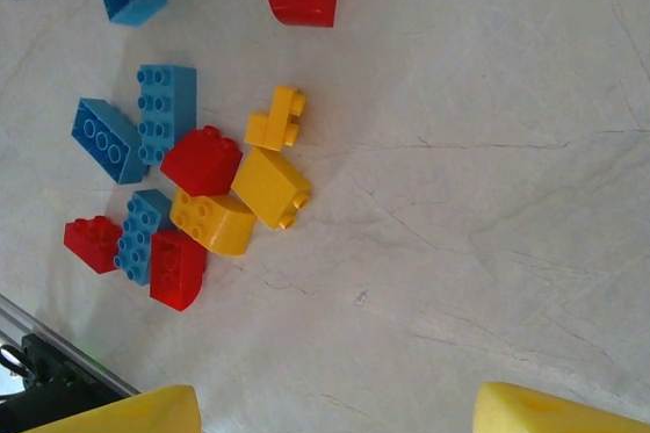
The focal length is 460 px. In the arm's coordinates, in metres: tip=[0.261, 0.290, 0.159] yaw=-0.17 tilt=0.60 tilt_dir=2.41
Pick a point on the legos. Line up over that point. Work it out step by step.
Legos: pixel (202, 160)
Where the gripper would land: (488, 268)
Offset right in the picture: about -0.161 m
Offset up in the picture: about 0.053 m
Picture right, in the arm's axes = (cos(yaw), sin(yaw)) = (cos(-0.17), sin(-0.17)) = (0.986, -0.169)
Picture up, in the arm's axes = (-sin(yaw), cos(yaw)) = (0.169, 0.986)
Move = offset right * picture right + offset up * picture up = -0.161 * (0.986, -0.169) + 0.053 * (0.169, 0.986) = (-0.150, 0.079) m
Goal = tip + move = (0.261, 0.290) + (-0.150, 0.079) = (0.111, 0.369) m
Length of the move = sqrt((-0.150)^2 + 0.079^2) = 0.170 m
Lined up already (within 0.02 m)? 0.170 >= 0.02, so no
